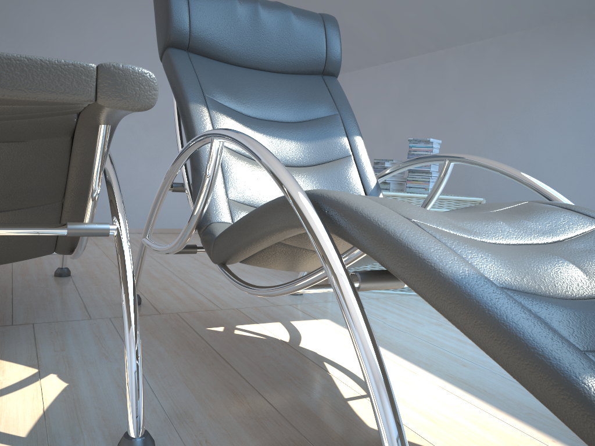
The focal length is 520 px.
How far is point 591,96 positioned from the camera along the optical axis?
269 centimetres

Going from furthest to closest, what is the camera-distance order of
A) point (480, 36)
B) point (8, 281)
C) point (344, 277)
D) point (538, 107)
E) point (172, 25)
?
point (480, 36) → point (538, 107) → point (8, 281) → point (172, 25) → point (344, 277)

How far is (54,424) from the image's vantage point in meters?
1.12

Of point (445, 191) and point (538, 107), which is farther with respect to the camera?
point (445, 191)

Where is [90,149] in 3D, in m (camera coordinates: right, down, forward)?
(-0.47, -0.17, 1.17)

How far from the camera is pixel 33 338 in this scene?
5.34ft

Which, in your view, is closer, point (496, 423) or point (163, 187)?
point (496, 423)

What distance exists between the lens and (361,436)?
115 cm

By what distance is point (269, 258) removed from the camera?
1.34 meters

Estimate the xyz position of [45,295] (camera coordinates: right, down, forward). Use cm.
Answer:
(-104, 30, 213)

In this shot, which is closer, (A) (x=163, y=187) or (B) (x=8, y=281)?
(A) (x=163, y=187)

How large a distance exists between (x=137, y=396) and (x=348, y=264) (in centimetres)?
51

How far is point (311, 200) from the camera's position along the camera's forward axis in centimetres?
91

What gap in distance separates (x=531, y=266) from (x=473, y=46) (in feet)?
9.73

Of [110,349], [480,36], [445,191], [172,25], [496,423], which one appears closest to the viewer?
[496,423]

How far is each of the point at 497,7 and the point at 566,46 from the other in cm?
46

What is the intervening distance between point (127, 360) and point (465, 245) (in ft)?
2.29

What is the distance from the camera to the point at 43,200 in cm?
130

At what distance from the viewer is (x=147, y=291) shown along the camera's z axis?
7.63 feet

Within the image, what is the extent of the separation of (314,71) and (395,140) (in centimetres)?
212

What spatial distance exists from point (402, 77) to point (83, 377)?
3347mm

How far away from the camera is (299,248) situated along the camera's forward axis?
1.25 meters

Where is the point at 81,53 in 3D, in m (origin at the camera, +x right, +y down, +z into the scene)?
(-1.60, -1.26, 3.83)
